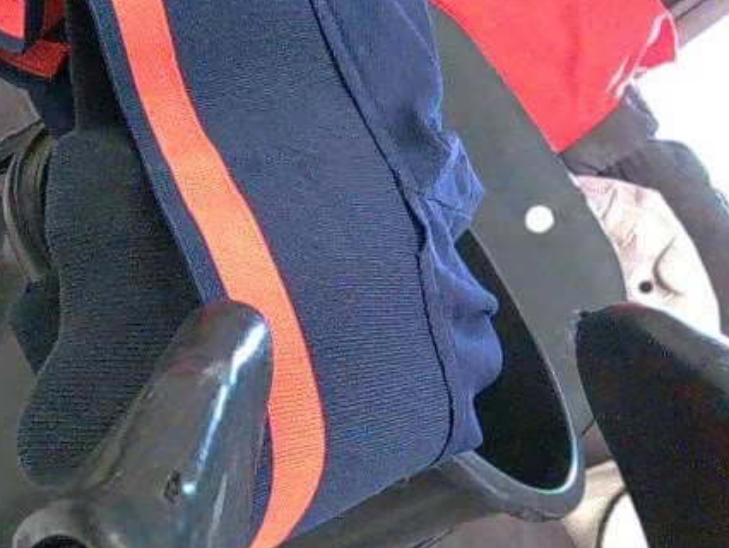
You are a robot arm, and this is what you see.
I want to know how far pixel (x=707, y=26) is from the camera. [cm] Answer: 116.8
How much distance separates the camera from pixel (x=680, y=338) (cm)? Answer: 8.6
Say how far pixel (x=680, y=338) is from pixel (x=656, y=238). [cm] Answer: 97.2
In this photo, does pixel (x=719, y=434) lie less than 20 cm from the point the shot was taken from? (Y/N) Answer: Y
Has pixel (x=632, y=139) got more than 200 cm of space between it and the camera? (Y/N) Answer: N
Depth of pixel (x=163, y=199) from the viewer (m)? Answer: 0.165
